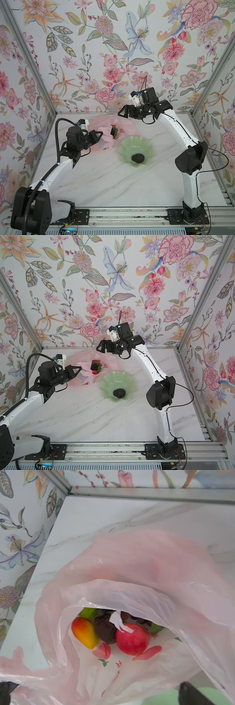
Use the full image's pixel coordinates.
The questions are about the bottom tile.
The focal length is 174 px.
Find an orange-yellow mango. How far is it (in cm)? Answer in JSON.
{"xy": [84, 632], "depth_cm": 39.8}
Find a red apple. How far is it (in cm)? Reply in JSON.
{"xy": [133, 638], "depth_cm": 31.1}
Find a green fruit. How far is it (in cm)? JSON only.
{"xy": [88, 612], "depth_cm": 40.6}
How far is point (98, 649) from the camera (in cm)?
39.8
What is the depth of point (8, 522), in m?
0.589
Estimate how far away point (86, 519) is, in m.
0.543
